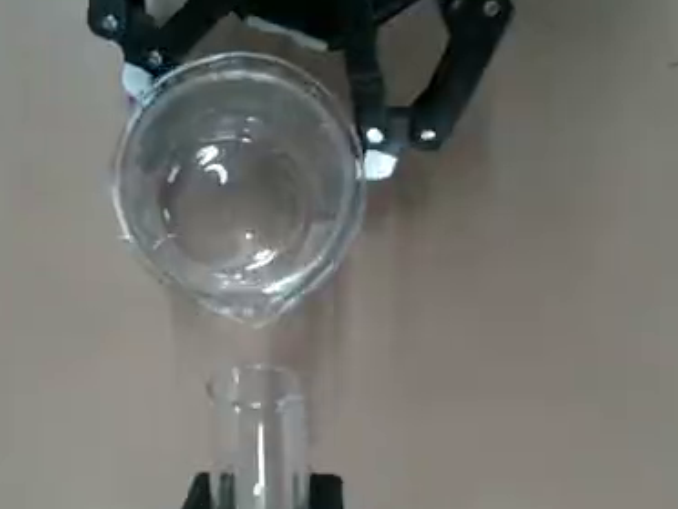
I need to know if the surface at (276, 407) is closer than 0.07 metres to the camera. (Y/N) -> N.
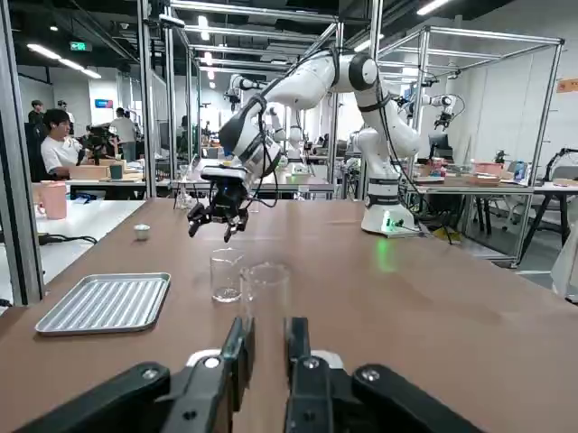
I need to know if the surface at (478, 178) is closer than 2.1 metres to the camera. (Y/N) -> N.
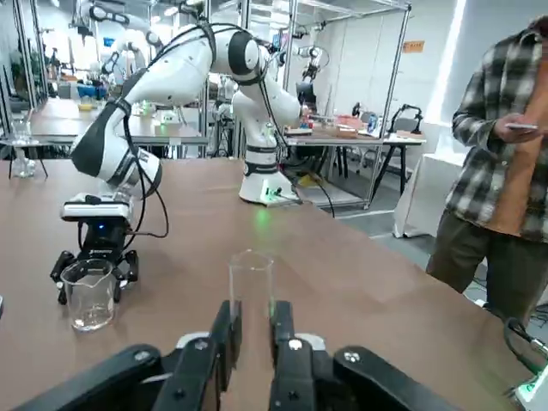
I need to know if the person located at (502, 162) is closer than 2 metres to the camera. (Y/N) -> Y.
